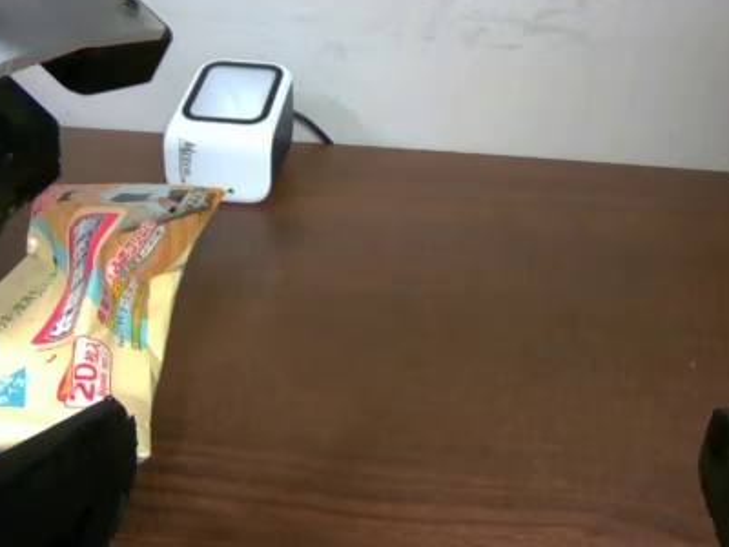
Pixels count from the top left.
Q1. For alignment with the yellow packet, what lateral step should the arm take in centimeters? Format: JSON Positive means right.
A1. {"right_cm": -18.7}

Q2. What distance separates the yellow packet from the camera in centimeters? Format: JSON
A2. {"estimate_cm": 30.2}

